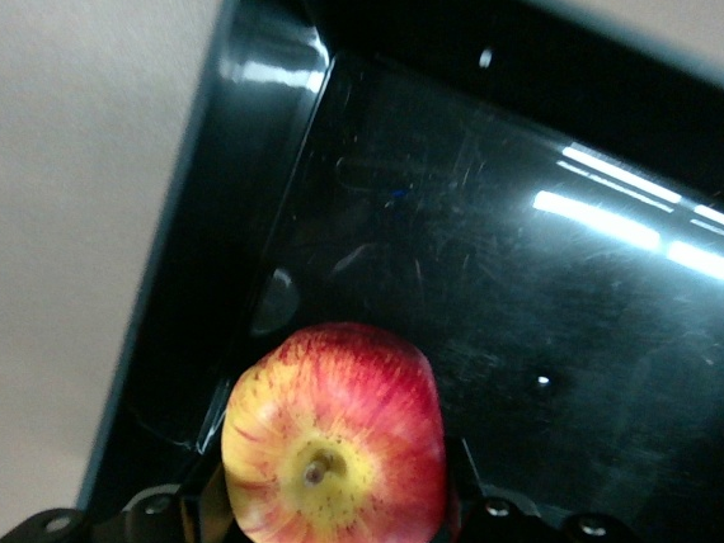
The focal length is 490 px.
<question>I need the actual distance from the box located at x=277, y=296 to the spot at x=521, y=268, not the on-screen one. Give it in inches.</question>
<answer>4.6 inches</answer>
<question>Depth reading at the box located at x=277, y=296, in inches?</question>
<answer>9.5 inches</answer>
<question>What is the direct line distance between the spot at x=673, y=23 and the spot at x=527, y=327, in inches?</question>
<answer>5.6 inches</answer>
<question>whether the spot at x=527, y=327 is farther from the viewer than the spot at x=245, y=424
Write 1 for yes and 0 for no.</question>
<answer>1</answer>
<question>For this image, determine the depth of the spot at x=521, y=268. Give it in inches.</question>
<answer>8.9 inches</answer>
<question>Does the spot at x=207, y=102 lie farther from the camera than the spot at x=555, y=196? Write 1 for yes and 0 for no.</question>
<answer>0</answer>
